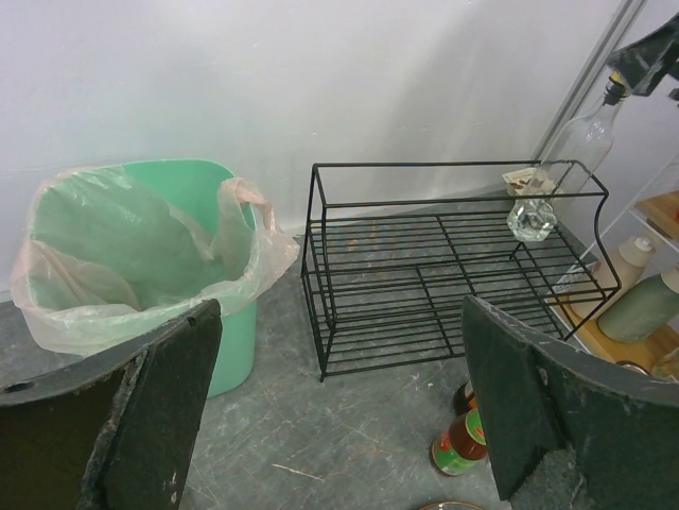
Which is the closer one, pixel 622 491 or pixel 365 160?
pixel 622 491

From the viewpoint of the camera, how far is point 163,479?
10.2 cm

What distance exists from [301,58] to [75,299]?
16.48 inches

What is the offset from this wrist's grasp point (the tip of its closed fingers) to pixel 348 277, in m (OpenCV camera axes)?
(0.007, 0.020, 0.600)

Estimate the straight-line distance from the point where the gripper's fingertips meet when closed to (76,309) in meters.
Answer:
0.298

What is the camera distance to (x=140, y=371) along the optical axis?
9.1 centimetres

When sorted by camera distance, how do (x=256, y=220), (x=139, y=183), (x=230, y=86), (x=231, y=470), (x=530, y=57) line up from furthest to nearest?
(x=530, y=57) → (x=230, y=86) → (x=231, y=470) → (x=139, y=183) → (x=256, y=220)

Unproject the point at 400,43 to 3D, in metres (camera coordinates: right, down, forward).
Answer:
(0.083, -0.323, 0.628)

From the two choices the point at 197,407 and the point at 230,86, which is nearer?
the point at 197,407

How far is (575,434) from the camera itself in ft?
0.251

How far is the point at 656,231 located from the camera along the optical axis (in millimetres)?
582

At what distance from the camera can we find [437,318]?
2.325 feet

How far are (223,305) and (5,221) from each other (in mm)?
419

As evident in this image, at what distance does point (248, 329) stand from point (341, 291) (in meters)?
0.250

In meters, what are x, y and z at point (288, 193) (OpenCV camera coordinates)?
(-0.106, -0.113, 0.761)

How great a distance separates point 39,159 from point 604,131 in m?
0.726

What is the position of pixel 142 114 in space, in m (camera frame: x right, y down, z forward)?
(-0.269, -0.187, 0.545)

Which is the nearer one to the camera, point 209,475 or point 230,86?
point 209,475

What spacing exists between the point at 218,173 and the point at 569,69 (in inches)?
29.04

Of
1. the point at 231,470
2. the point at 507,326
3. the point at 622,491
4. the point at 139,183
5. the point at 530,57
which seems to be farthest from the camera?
the point at 530,57

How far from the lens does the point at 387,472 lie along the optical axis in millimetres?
547

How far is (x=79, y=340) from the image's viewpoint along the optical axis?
1.159 ft

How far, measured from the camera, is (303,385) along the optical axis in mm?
609

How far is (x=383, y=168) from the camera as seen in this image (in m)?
0.818

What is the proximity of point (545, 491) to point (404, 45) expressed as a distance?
0.663 meters

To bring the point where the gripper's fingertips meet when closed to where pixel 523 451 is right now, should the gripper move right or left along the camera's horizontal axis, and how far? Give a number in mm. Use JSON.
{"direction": "right", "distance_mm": 45}

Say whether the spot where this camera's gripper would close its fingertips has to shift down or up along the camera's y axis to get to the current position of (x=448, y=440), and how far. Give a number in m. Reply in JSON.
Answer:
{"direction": "down", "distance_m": 0.208}
